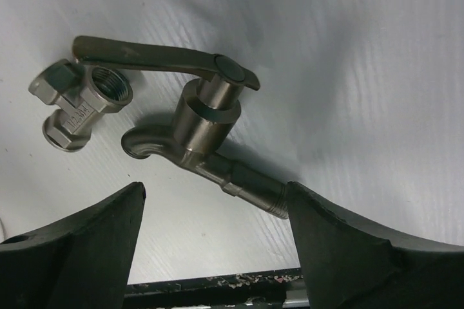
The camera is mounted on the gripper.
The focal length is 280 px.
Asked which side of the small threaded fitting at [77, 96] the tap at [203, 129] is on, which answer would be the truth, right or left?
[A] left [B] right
B
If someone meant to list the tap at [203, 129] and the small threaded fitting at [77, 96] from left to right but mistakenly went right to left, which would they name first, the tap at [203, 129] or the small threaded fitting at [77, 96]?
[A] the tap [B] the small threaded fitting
A
